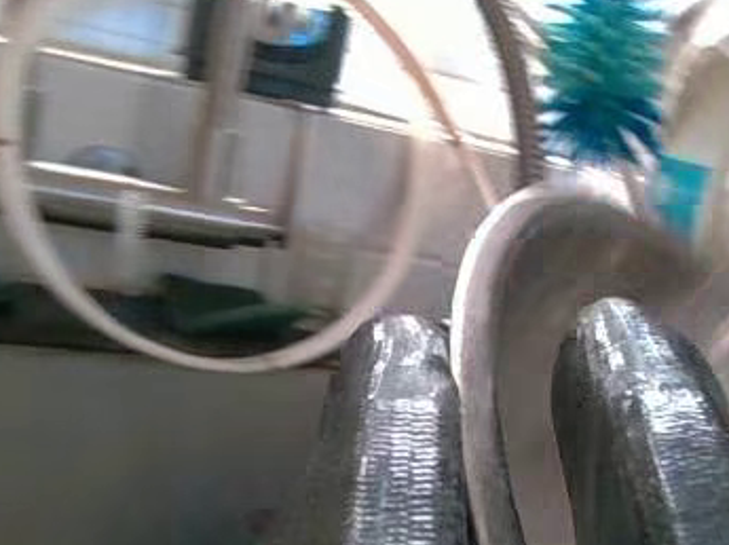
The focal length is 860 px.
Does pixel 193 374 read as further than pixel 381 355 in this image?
Yes

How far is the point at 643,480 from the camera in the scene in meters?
0.064

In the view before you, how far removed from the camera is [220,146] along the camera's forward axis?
0.451m

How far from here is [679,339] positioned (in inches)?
3.39

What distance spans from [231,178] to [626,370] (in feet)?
1.334

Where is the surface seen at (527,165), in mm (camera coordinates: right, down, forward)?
(68, -44, 347)

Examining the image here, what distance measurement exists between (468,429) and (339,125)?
428 mm

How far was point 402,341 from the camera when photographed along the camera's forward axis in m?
0.086

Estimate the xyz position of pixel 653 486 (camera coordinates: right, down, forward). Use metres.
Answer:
(0.022, 0.017, 0.063)

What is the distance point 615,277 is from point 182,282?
13.70 inches

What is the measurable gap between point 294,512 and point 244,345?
15.75 inches

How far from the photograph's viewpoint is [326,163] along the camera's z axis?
498mm

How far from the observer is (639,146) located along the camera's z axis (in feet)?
1.207

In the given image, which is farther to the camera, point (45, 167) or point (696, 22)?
point (696, 22)

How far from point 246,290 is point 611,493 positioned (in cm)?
43.2

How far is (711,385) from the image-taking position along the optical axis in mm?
75

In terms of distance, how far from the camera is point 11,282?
44.0 cm

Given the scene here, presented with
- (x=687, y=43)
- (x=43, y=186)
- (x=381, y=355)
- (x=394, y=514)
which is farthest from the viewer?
(x=687, y=43)

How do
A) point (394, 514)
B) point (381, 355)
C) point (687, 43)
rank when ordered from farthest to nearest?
1. point (687, 43)
2. point (381, 355)
3. point (394, 514)

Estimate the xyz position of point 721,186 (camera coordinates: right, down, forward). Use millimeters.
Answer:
(198, -47, 452)

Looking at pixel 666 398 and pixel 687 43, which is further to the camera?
pixel 687 43

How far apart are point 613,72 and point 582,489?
0.317 metres

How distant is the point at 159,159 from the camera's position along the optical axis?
18.79 inches
